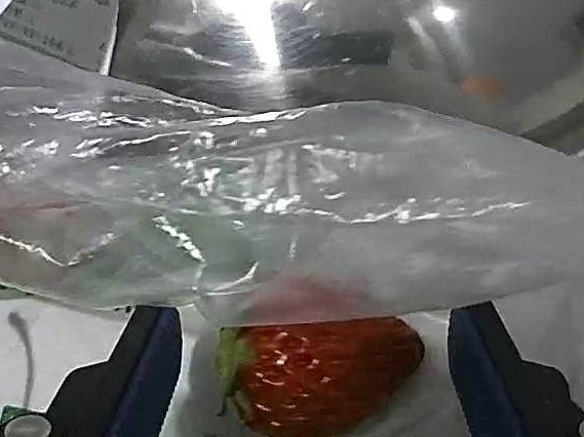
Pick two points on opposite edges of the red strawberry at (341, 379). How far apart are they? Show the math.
Physical span ≈ 3.8 cm
Endpoints: (223, 388), (411, 375)
Span in pixels = sqrt((411 - 223)^2 + (388 - 375)^2) = 188 px
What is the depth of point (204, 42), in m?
0.15
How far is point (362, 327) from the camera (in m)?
0.12
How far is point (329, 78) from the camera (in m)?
0.14
